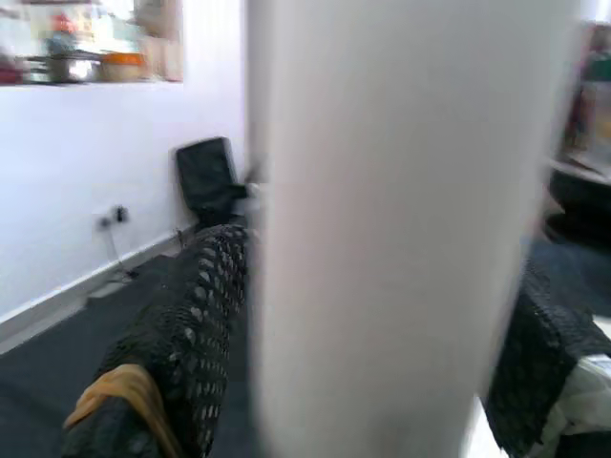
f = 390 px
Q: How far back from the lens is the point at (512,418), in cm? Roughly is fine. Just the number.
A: 7
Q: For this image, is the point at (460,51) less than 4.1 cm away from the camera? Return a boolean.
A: false
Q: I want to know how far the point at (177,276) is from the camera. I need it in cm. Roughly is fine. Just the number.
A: 7
